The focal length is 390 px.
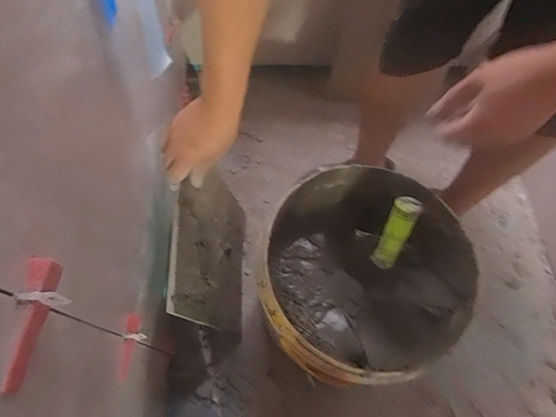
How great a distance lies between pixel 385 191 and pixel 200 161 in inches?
14.17

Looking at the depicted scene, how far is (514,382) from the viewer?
2.879 ft

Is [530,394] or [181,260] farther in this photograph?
[530,394]

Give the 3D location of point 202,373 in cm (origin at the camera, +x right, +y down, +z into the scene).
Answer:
(-15.8, 34.2, 80.4)

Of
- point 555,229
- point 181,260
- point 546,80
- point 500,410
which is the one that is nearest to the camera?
point 546,80

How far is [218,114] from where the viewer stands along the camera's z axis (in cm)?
48.0

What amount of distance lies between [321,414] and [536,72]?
2.588ft

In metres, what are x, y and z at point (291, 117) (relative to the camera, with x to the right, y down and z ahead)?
(0.033, -0.244, 1.058)

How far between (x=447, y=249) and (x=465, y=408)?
1.405 ft

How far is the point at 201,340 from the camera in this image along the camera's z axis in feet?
2.715

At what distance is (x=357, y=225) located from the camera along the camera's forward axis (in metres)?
0.719

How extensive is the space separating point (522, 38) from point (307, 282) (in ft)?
1.510

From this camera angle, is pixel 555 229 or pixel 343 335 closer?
pixel 343 335

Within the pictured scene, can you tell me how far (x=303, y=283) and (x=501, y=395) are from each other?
0.522 m

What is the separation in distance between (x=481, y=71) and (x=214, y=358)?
0.701 meters

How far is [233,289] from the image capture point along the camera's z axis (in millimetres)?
878

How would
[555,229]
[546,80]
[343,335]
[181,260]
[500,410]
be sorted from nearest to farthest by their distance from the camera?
[546,80] → [181,260] → [343,335] → [500,410] → [555,229]

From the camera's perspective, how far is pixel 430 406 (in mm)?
859

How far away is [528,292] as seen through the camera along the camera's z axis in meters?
0.985

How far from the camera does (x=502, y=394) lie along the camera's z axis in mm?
862

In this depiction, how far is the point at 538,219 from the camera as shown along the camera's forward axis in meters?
0.975

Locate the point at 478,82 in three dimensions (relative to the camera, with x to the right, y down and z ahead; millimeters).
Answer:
(201, -127, 416)

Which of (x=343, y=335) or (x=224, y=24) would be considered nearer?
(x=224, y=24)
